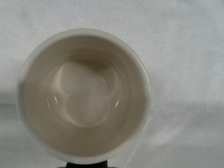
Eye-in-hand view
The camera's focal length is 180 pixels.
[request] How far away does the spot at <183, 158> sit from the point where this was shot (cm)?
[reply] 24.2 cm
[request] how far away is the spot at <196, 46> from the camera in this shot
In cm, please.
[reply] 24.0 cm
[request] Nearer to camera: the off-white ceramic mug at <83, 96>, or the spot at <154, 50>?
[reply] The off-white ceramic mug at <83, 96>
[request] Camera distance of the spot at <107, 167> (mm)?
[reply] 126 mm
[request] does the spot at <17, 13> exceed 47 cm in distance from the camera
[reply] No
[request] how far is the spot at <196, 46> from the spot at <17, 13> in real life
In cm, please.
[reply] 23.3 cm
